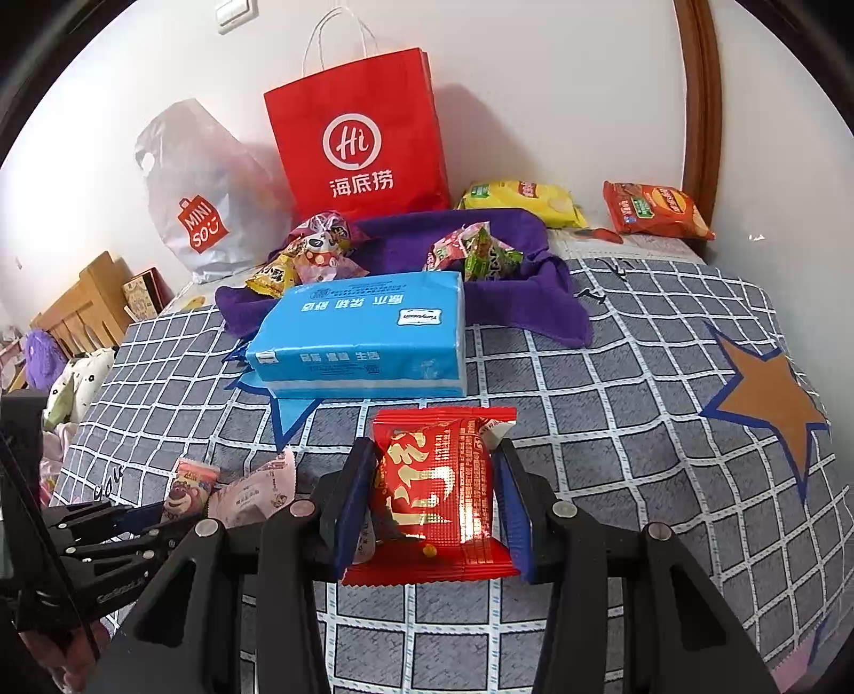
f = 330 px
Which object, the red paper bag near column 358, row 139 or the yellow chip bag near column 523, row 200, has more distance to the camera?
yellow chip bag
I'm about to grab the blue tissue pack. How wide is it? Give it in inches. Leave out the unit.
3.6
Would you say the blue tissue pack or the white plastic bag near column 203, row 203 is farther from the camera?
white plastic bag
